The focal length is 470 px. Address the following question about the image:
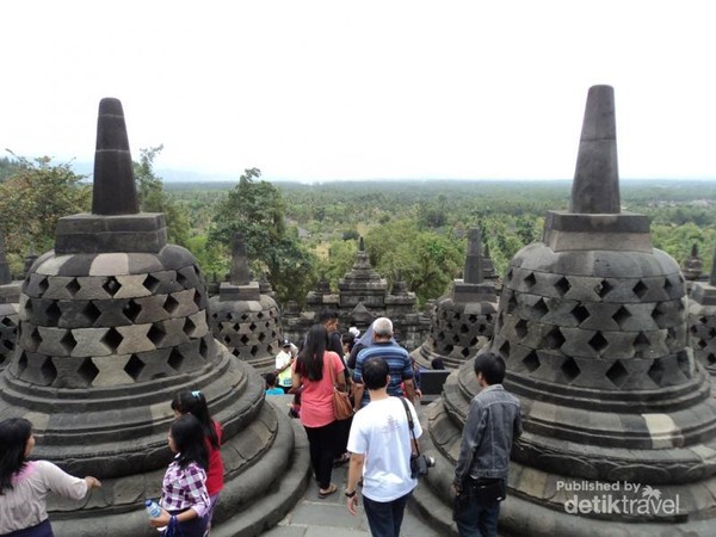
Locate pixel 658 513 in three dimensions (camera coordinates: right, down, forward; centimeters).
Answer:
(230, 188, 362)

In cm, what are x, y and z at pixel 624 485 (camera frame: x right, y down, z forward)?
(211, 171, 373)

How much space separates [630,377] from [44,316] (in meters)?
5.14

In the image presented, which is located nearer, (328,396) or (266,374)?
(328,396)

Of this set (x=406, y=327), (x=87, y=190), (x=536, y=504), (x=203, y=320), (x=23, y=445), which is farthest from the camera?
(x=87, y=190)

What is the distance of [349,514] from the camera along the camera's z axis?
424 centimetres

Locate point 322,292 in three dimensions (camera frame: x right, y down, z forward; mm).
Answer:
(-1278, 888, 17125)

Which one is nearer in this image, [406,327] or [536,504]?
[536,504]

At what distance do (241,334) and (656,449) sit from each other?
343 inches

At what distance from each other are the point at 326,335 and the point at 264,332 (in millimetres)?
7130

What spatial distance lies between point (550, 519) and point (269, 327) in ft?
27.6

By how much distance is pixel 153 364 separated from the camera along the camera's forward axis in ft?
14.0

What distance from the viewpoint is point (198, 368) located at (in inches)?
180

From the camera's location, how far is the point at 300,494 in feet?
14.8

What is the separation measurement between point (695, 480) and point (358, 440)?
2.89 m

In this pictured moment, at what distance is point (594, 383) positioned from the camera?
4074 mm

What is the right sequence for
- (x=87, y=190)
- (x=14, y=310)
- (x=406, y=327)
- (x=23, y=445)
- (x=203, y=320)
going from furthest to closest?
(x=87, y=190), (x=406, y=327), (x=14, y=310), (x=203, y=320), (x=23, y=445)

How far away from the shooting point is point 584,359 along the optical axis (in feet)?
13.4

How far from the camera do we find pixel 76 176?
22.9m

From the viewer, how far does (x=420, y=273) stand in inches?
1421

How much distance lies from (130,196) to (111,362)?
162cm

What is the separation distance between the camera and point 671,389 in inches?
161

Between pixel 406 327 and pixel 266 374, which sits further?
pixel 406 327
